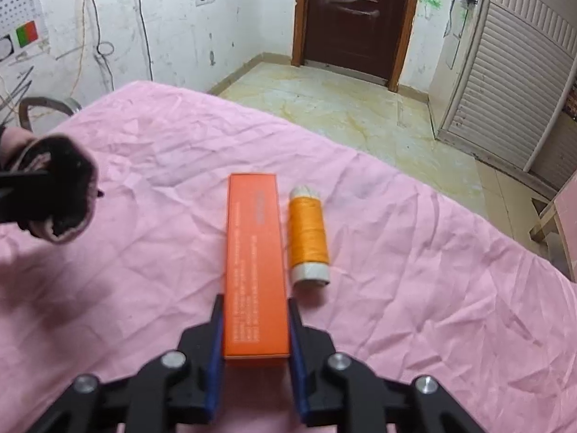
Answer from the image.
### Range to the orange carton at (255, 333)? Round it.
Approx. 10 cm

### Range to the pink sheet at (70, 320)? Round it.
Approx. 12 cm

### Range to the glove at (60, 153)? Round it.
Approx. 9 cm

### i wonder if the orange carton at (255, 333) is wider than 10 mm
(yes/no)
Yes

